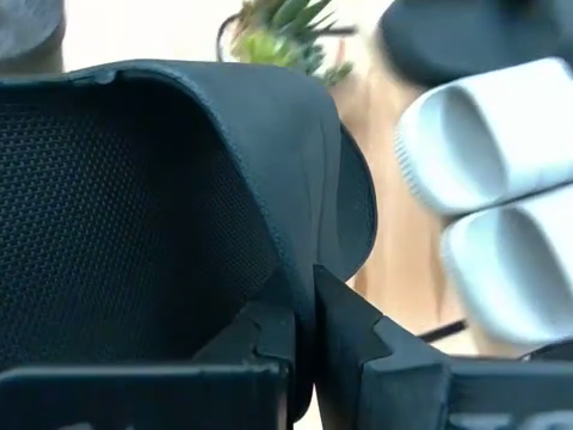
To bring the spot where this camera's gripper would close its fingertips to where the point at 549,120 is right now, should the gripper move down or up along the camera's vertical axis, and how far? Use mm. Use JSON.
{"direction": "up", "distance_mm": 84}

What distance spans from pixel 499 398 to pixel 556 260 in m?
0.273

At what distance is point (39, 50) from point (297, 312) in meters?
0.334

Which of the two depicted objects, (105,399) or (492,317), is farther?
(492,317)

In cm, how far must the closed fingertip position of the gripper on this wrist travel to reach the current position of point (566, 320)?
23.4

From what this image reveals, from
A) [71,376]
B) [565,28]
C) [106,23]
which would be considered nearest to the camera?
[71,376]

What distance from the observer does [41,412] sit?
0.113 ft

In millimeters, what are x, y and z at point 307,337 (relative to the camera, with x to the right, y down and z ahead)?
(4, 25, 80)

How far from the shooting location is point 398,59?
30.9cm

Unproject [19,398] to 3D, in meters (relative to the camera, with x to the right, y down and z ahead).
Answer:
(-0.024, 0.017, 0.034)

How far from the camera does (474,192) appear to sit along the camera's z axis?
10.69 inches

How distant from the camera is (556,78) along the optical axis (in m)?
0.282

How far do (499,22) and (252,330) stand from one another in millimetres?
356

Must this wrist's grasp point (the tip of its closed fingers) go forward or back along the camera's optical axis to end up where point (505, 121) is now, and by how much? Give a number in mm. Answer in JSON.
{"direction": "forward", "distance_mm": 161}

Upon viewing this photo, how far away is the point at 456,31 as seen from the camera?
30.3 centimetres

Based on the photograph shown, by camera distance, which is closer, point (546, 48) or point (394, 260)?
point (546, 48)

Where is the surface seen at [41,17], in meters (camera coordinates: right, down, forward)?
(-0.200, -0.161, 0.305)

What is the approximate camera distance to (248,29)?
1.275 feet

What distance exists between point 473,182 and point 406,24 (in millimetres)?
131

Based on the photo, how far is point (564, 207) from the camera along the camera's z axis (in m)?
0.257

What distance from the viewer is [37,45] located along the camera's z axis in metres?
0.294

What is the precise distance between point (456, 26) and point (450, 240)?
0.168 metres

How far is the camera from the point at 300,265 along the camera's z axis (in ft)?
0.289

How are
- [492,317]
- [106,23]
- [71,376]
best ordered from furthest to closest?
1. [106,23]
2. [492,317]
3. [71,376]

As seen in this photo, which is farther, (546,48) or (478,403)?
(546,48)

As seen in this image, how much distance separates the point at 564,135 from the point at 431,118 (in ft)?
0.275

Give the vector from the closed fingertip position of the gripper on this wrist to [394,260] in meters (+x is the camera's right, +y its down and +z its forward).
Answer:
(0.115, 0.032, 0.331)
